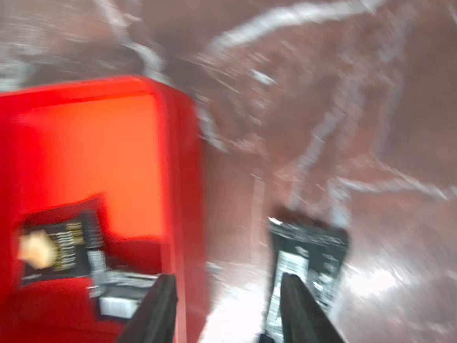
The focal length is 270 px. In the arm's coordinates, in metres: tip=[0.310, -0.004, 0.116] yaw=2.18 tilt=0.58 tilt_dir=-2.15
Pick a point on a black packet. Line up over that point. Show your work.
Black packet: at (305, 259)
Where the gripper would land: (261, 218)
Gap right in the picture ≈ 0.031 m
Gap up in the picture ≈ -0.020 m
Picture right, in the arm's axes = (cos(yaw), sin(yaw)) = (cos(2.18), sin(2.18)) = (-0.572, 0.820)
Picture up, in the arm's axes = (-sin(yaw), cos(yaw)) = (-0.820, -0.572)
Move = gap right * picture right + gap up * picture up = 0.031 * (-0.572, 0.820) + (-0.020) * (-0.820, -0.572) = (-0.001, 0.037) m
Goal = tip + move = (0.310, -0.004) + (-0.001, 0.037) = (0.309, 0.033) m
Length of the move = sqrt((-0.001)^2 + 0.037^2) = 0.037 m
Lined up to begin with (within 0.02 m)? 0.037 >= 0.02, so no
